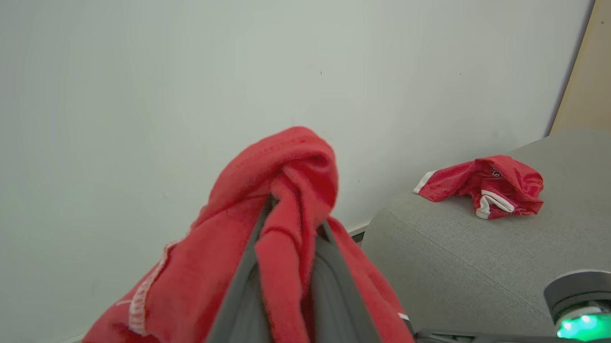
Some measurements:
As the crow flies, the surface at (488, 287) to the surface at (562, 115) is 137 cm.
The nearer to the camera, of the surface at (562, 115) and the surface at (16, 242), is the surface at (16, 242).
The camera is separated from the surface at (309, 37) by 63 cm.
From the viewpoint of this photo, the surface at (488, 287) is 46 cm away.
